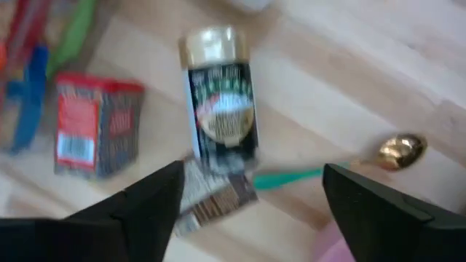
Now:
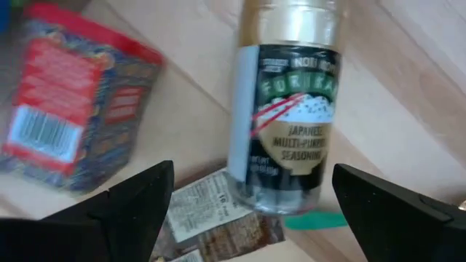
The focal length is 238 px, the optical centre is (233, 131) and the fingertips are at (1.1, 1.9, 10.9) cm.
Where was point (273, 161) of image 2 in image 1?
[212, 140]
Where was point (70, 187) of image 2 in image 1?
[95, 177]
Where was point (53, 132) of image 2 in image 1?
[79, 148]
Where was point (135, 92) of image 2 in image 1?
[126, 114]
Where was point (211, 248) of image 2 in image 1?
[203, 213]
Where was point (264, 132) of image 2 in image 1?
[203, 123]
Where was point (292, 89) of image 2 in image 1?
[211, 92]
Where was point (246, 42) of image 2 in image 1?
[182, 69]
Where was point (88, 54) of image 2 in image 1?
[89, 98]
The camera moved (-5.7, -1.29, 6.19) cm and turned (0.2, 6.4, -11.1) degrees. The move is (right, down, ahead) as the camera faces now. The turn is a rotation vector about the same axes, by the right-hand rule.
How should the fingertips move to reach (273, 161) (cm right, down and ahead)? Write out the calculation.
Same point in image 1: (212, 140)
Lens distortion: small
Corrected for the turn = (212, 140) rotated by (-0.2, -6.4, 11.1) degrees = (184, 134)
Shift in x = 184 - 273 = -89 px
Pixels from centre = 184 - 233 = -49 px
Depth = (focal length * move right - pixels from centre * move ahead) / shift = (238 * (-5.7) - (-49) * 6.19) / (-89) = (-1356.6 - (-303.31)) / (-89) = -1053.29 / (-89) = 11.8 cm
Right of the camera = (x - centre x) * depth / focal length = (273 - 233) * 11.8 / 238 = 2.0 cm
Down from the camera = (y - centre y) * depth / focal length = (161 - 131) * 11.8 / 238 = 1.5 cm
Offset = (right, down, depth) - fingertips = (2.0, 1.5, 11.8) - (1.1, 1.9, 10.9) = (0.9, -0.4, 0.9) cm
Is that point where the fingertips would close? maybe
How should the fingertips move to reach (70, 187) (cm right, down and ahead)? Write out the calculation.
Same point in image 1: (95, 177)
Lens distortion: small
Corrected for the turn = (95, 177) rotated by (-0.2, -6.4, 11.1) degrees = (50, 149)
Shift in y = 149 - 187 = -38 px
Pixels from centre = 149 - 131 = 18 px
Depth = (focal length * move down - pixels from centre * move ahead) / shift = (238 * (-1.29) - 18 * 6.19) / (-38) = (-307.02 - 111.42) / (-38) = -418.44 / (-38) = 11.0 cm
Right of the camera = (x - centre x) * depth / focal length = (70 - 233) * 11.0 / 238 = -7.5 cm
Down from the camera = (y - centre y) * depth / focal length = (187 - 131) * 11.0 / 238 = 2.6 cm
Offset = (right, down, depth) - fingertips = (-7.5, 2.6, 11.0) - (1.1, 1.9, 10.9) = (-8.6, 0.7, 0.1) cm
Is that point where the fingertips would close? no
